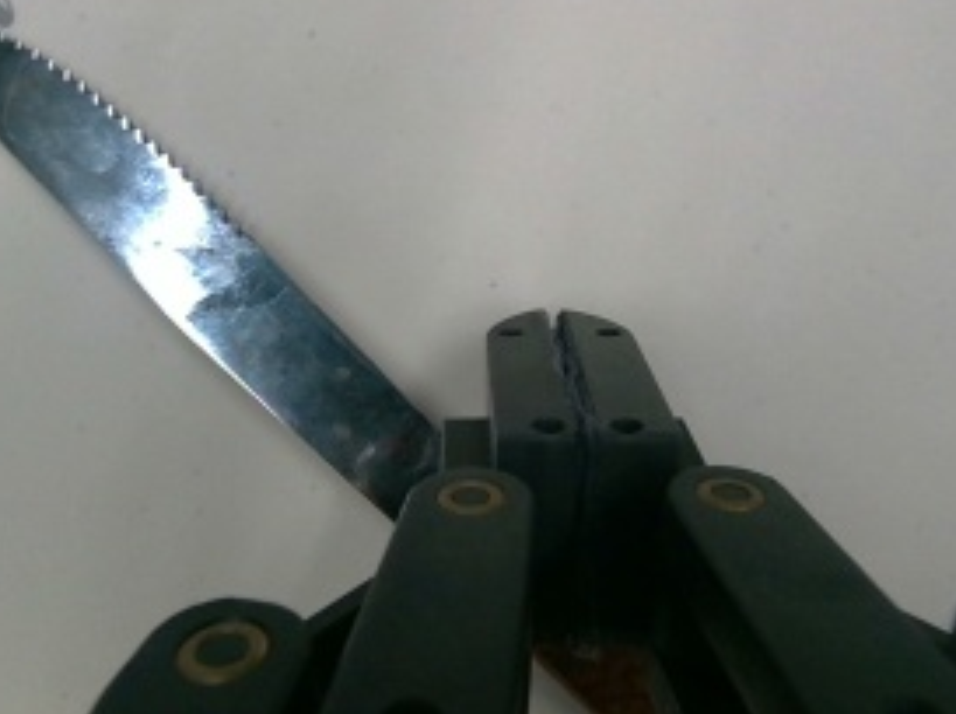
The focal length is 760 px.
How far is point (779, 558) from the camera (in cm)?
6.4
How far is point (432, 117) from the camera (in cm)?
10.2
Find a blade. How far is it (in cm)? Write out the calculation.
Position in the image: (197, 264)
Endpoints: (128, 265), (200, 193)
Apparent size = sqrt((200 - 128)^2 + (265 - 193)^2) = 102 px
Real size ≈ 1.3 cm
Depth = focal length * real size / apparent size = 760 * 1.3 / 102 = 9.7 cm
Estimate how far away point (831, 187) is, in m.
0.107
